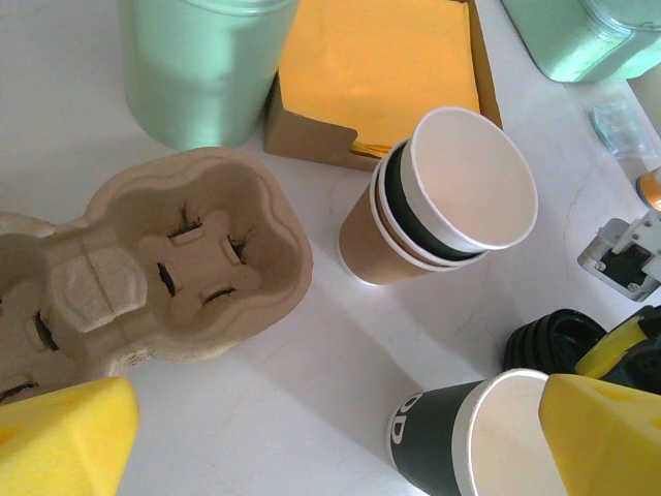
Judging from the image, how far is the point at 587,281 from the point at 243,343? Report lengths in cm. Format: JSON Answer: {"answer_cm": 36.5}
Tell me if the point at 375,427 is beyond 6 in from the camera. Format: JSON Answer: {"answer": true}
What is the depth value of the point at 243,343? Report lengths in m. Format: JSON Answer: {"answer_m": 0.280}
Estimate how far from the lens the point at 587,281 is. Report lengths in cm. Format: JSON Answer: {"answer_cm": 42.7}
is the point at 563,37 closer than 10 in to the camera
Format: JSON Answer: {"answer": false}
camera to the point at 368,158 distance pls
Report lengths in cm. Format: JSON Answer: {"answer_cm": 34.5}
